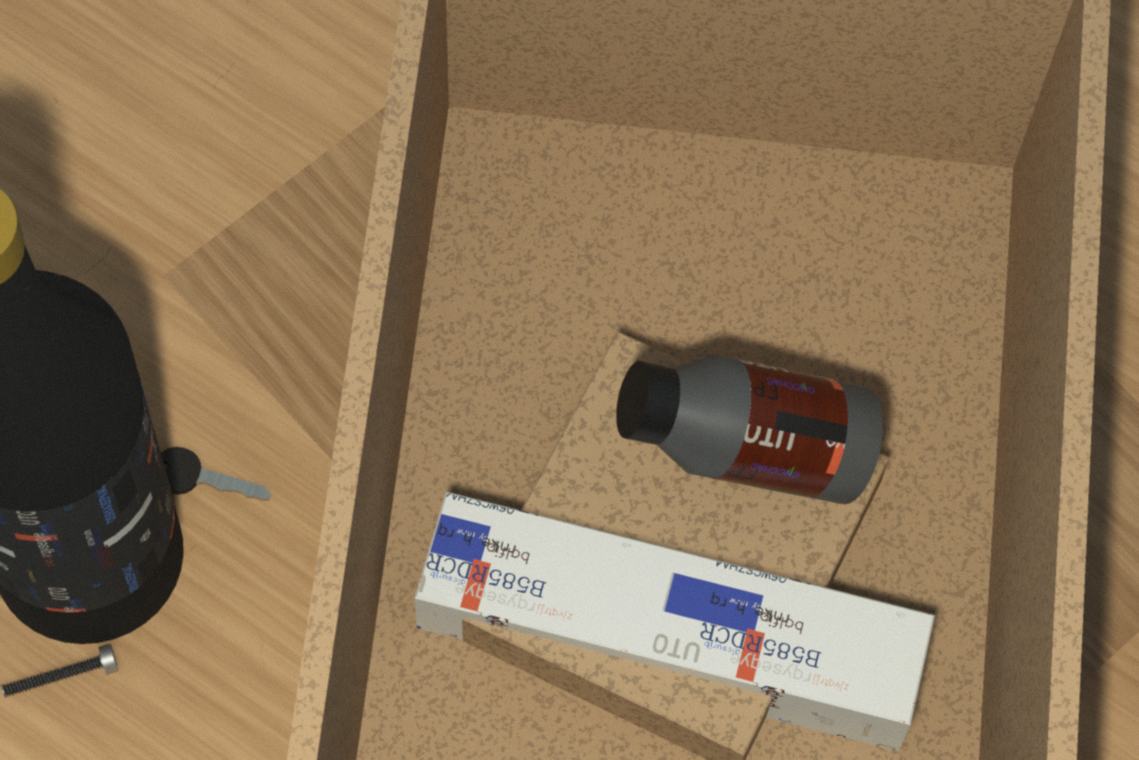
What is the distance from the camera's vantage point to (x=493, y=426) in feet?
3.990

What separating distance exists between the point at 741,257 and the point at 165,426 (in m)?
0.248

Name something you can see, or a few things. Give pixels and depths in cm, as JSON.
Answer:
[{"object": "bolt", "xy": [65, 672], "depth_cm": 116.7}, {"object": "box", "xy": [680, 616], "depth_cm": 114.7}]

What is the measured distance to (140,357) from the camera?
122.8cm

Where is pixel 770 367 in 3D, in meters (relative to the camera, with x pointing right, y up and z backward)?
(0.076, 0.005, -1.141)

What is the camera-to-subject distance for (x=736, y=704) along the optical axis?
114.3 cm

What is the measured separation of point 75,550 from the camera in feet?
3.551

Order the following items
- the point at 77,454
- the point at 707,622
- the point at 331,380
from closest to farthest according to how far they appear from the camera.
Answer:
the point at 77,454, the point at 707,622, the point at 331,380

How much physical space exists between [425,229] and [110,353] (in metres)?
0.233

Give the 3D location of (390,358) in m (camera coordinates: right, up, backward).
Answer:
(-0.066, 0.008, -1.109)

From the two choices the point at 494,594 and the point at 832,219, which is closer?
the point at 494,594

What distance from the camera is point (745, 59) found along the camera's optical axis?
3.961ft

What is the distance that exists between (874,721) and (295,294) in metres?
0.300

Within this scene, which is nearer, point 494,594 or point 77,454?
point 77,454

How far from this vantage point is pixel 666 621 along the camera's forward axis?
114.6 cm

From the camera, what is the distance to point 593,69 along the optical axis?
1.229 metres

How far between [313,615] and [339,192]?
29.6 cm

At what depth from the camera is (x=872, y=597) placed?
3.910 ft
